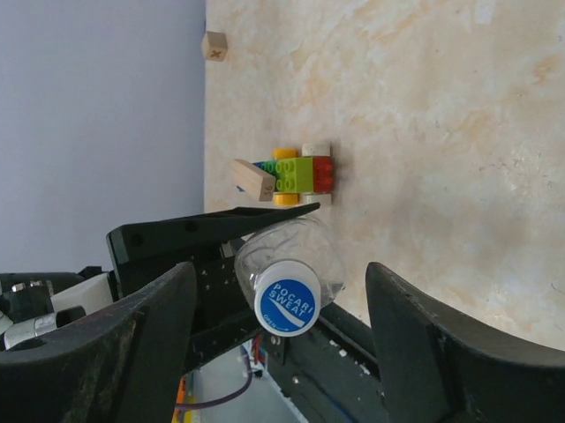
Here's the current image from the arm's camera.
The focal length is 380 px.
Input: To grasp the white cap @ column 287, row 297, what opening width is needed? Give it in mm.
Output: For the white cap @ column 287, row 297, the width is 28 millimeters.
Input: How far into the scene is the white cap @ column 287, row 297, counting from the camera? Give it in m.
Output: The white cap @ column 287, row 297 is at a depth of 0.167 meters.
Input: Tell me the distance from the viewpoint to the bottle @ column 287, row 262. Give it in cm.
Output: From the viewpoint of this photo, the bottle @ column 287, row 262 is 17.6 centimeters away.
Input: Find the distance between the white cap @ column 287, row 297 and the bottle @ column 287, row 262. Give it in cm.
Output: The distance from the white cap @ column 287, row 297 to the bottle @ column 287, row 262 is 1.7 centimeters.
